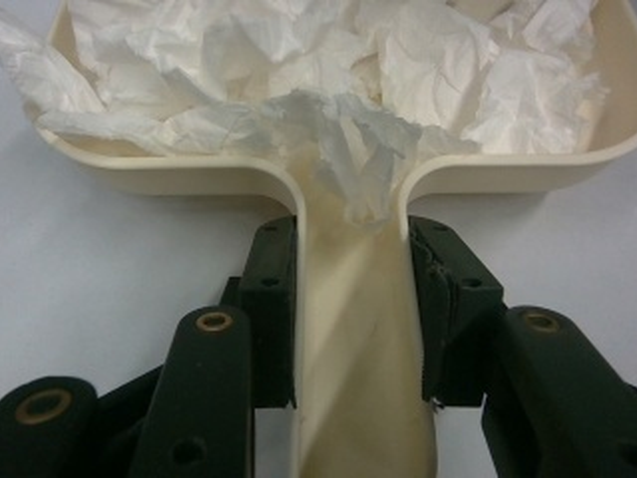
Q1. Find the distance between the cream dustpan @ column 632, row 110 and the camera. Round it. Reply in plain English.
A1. The cream dustpan @ column 632, row 110 has a depth from the camera of 11 cm.

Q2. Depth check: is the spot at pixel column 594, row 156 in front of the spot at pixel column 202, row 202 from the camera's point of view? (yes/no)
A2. yes

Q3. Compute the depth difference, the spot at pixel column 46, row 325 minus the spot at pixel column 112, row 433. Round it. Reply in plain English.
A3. The depth offset of the spot at pixel column 46, row 325 relative to the spot at pixel column 112, row 433 is 7 cm.

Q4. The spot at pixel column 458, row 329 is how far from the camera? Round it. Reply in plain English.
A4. Measured from the camera, the spot at pixel column 458, row 329 is 7 cm away.

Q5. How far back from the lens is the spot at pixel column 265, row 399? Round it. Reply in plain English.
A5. The spot at pixel column 265, row 399 sits 7 cm from the camera.

